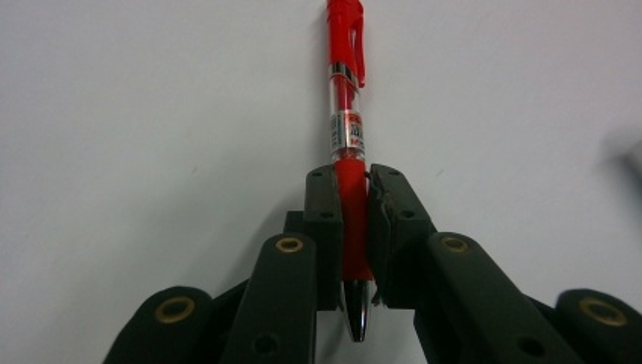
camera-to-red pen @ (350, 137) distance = 99mm
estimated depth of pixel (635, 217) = 119mm
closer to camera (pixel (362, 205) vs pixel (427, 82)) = pixel (362, 205)
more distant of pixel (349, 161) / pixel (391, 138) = pixel (391, 138)
